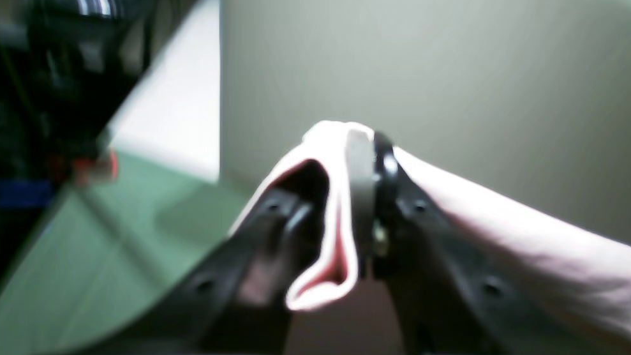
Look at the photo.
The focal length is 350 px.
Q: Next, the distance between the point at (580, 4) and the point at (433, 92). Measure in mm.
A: Roughly 159 millimetres.
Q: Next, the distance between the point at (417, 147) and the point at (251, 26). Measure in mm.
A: Roughly 256 millimetres.
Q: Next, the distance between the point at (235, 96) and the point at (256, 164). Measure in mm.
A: Roughly 121 millimetres.
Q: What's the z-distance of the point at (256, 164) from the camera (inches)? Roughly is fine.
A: 22 inches or so.
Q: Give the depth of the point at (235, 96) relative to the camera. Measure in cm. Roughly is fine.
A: Depth: 48 centimetres.
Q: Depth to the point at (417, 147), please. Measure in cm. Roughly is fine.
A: The point at (417, 147) sits about 46 centimetres away.
